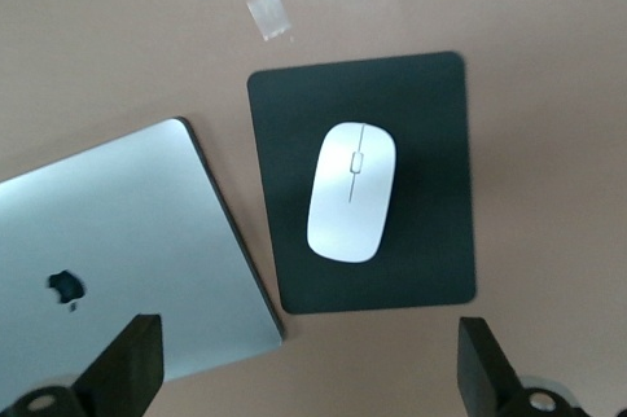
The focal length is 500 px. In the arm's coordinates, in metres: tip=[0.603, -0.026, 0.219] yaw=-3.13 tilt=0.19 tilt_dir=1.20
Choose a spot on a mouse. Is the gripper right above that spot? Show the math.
Mouse: at (358, 153)
Spot straight below the gripper: (350, 143)
Error right in the picture ≈ 0.006 m
Error up in the picture ≈ -0.008 m
Picture right, in the arm's axes = (cos(yaw), sin(yaw)) = (cos(-3.13), sin(-3.13)) = (-1.000, -0.012)
Picture up, in the arm's axes = (-sin(yaw), cos(yaw)) = (0.012, -1.000)
Move = error right × picture right + error up × picture up = 0.006 × (-1.000, -0.012) + (-0.008) × (0.012, -1.000) = (-0.006, 0.008) m
Goal = tip + move = (0.603, -0.026) + (-0.006, 0.008) = (0.597, -0.018) m
Distance to move = √((-0.006)² + 0.008²) = 0.010 m
Lined up (within 0.02 m)? 0.010 < 0.02, so yes
